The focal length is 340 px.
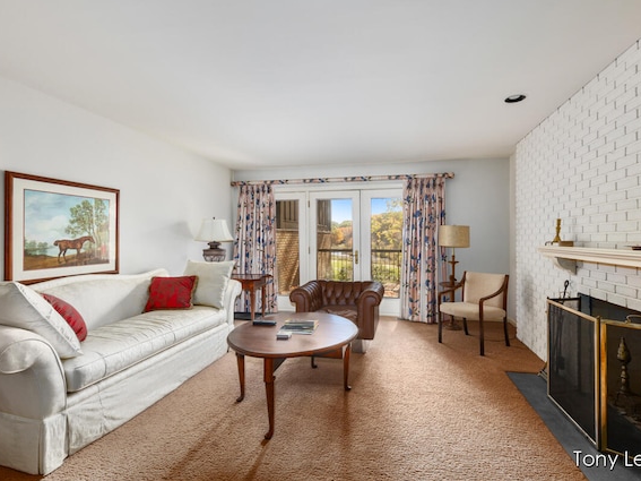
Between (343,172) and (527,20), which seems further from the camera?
(343,172)

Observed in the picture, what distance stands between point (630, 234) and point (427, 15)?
5.93 feet

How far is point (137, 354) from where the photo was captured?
245cm

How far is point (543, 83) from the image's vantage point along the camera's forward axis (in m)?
2.55

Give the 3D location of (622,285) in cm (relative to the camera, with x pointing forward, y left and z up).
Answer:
(213, -193, -29)

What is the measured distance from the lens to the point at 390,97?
9.30 ft

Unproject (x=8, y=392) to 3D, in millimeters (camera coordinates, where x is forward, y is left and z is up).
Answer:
(1897, 1703, -828)

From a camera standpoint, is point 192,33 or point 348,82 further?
point 348,82

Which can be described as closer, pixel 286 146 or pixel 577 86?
pixel 577 86

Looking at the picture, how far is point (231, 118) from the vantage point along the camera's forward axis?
3.33 m

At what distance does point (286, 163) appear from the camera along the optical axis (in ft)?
17.3

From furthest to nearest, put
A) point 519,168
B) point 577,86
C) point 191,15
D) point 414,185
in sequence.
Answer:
point 414,185
point 519,168
point 577,86
point 191,15

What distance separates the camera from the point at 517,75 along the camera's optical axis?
244cm

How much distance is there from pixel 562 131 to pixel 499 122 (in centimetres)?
63

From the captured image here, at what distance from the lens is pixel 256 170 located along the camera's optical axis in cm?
574

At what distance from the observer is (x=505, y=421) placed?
228 cm

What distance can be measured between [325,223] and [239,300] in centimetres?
187

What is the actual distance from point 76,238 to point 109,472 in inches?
82.9

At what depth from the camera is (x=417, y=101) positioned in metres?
2.90

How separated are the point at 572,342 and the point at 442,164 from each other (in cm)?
333

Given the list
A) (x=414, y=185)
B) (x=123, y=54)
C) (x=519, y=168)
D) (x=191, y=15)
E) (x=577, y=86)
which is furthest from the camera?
(x=414, y=185)

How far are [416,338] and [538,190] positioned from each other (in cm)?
214

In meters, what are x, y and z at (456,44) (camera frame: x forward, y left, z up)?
(2.06, -0.83, 1.19)
